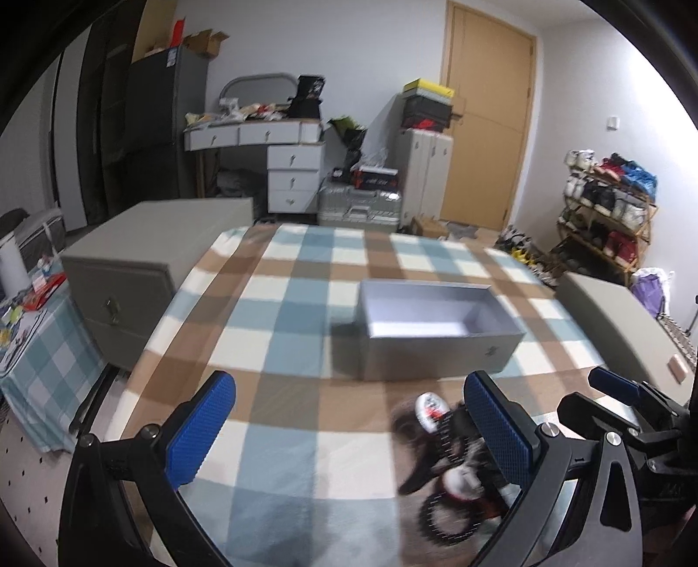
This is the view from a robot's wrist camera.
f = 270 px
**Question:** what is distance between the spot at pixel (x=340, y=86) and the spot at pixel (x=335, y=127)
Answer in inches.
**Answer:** 15.6 in.

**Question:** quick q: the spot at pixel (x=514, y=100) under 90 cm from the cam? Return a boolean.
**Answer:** False

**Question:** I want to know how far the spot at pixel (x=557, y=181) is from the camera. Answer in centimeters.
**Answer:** 151.1 cm.

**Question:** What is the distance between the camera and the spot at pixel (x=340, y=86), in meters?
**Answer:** 1.563 m.

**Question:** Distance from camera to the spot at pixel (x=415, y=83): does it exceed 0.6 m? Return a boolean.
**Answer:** True

